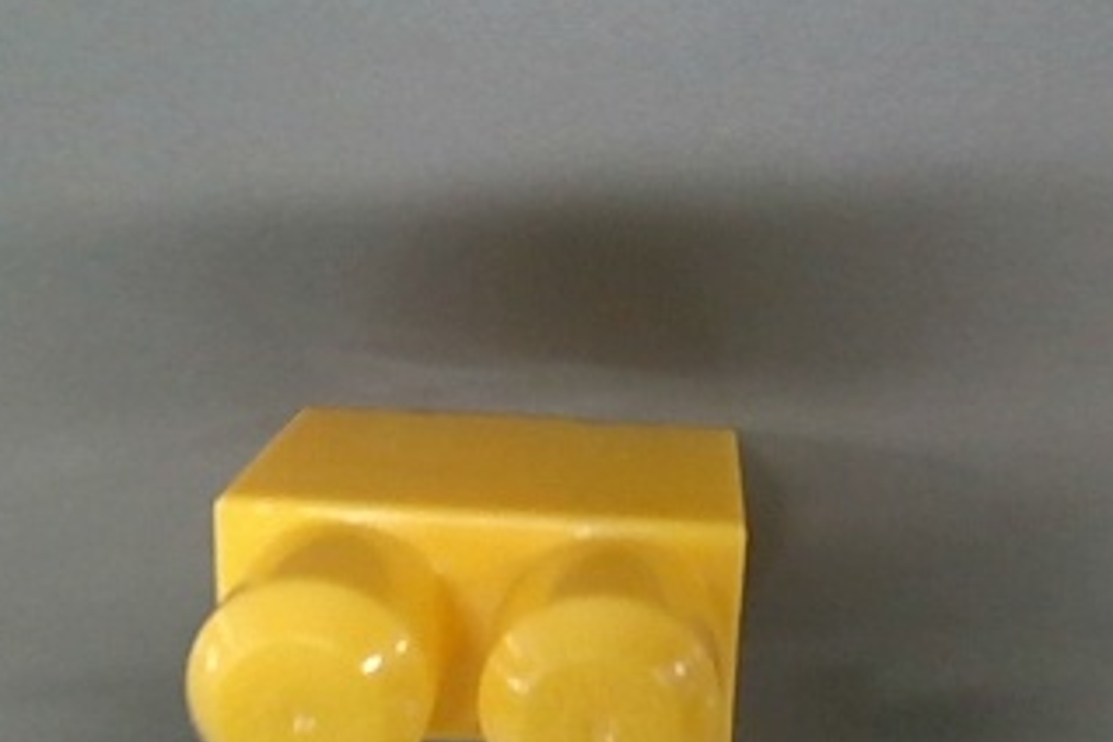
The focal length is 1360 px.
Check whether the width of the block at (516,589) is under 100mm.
Yes
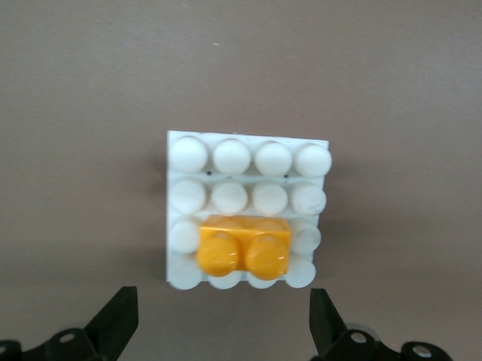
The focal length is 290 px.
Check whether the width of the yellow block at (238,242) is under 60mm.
Yes
